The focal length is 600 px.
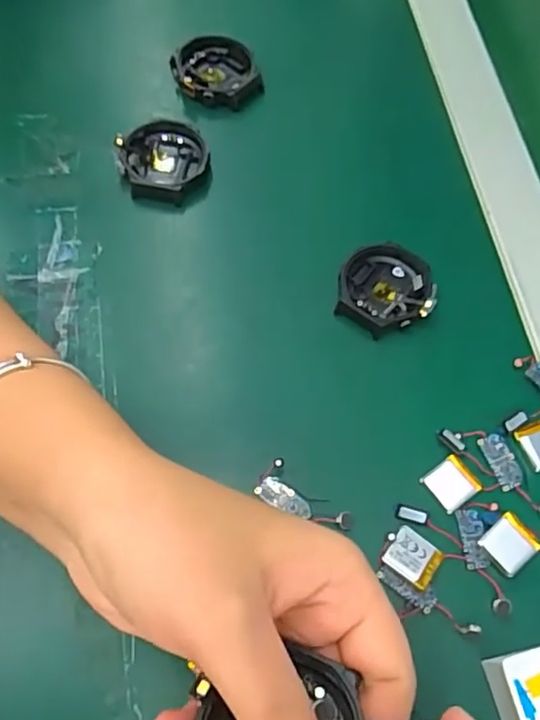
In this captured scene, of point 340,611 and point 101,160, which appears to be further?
point 101,160

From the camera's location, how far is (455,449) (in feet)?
0.938

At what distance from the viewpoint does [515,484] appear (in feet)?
0.919

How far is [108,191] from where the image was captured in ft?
1.175

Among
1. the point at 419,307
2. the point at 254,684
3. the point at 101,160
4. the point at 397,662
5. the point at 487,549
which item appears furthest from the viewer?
the point at 101,160

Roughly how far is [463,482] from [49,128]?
0.311 meters

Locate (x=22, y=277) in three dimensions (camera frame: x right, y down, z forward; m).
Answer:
(-0.128, -0.039, 0.326)

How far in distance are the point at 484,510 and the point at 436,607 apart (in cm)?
5.3

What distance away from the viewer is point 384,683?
0.168 m

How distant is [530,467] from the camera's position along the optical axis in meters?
0.284

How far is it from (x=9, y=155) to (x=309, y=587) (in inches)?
12.20

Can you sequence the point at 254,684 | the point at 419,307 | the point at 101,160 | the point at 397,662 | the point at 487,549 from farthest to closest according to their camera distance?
the point at 101,160 → the point at 419,307 → the point at 487,549 → the point at 397,662 → the point at 254,684

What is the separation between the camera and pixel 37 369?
0.216 metres

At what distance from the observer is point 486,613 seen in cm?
24.9

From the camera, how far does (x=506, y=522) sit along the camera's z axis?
0.869ft

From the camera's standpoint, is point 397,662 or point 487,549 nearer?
point 397,662

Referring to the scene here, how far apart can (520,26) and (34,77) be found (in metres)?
0.997

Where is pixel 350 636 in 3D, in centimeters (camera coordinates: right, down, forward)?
(2.5, 8.6, 17.1)

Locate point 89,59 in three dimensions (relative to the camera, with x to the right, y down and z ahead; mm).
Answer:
(-120, -196, 443)

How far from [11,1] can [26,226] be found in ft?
0.648

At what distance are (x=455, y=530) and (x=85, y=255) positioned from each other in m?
0.237

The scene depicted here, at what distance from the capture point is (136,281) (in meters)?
0.330

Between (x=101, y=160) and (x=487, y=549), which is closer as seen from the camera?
(x=487, y=549)
